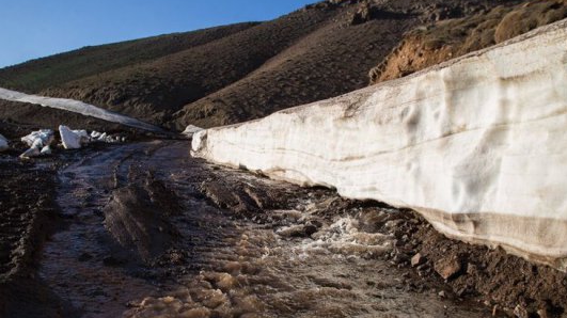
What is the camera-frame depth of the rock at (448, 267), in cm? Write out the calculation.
Opposite edges: (433, 268), (463, 268)
Real span across the line of sight ≈ 24.4 cm
Apparent span = 463 − 433 = 30 px
Focal length ≈ 370 px
Depth = focal length × real span / apparent span = 370 × 24.4 / 30 = 300.9 cm
